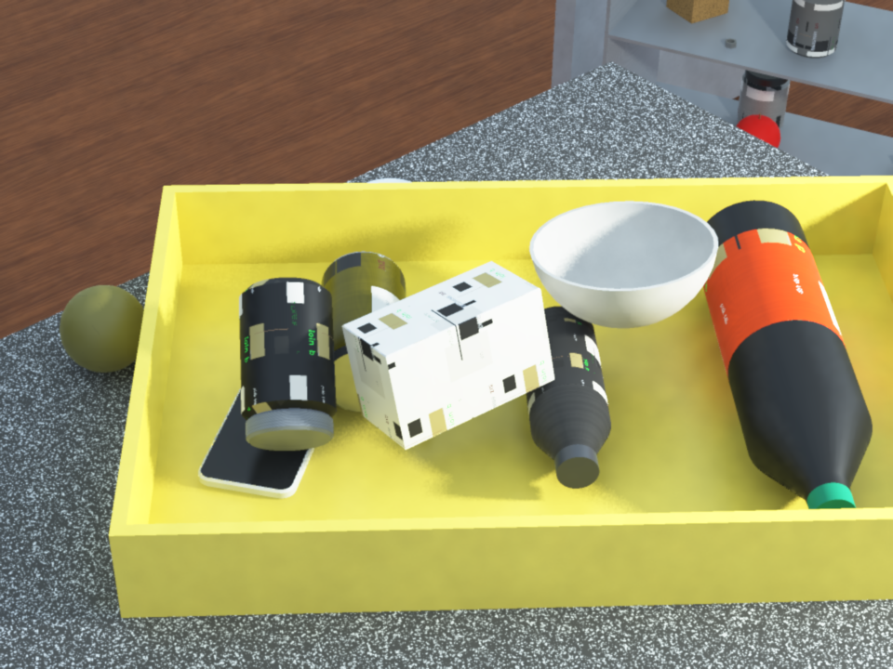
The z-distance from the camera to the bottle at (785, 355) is 1.20 m.
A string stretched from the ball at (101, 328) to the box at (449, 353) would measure 0.28 m.
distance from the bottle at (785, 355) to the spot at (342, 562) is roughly 0.35 m
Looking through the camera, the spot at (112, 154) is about 3.19 m away.
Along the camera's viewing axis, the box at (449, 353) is 1.17 m out.
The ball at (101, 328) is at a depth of 1.27 m.
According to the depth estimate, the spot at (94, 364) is 1.29 m from the camera.
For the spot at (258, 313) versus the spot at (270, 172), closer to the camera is the spot at (258, 313).
